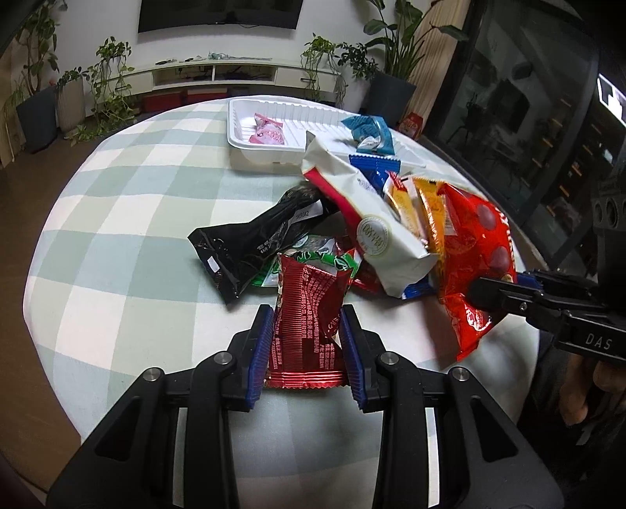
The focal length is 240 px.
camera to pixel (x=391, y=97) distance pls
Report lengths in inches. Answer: 67.3
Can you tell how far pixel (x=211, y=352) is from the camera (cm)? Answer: 13.0
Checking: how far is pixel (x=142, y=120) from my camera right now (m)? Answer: 1.302
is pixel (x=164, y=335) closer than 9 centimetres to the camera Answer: no
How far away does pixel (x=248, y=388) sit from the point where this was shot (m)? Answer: 0.067
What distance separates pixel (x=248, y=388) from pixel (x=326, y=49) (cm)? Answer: 215.3
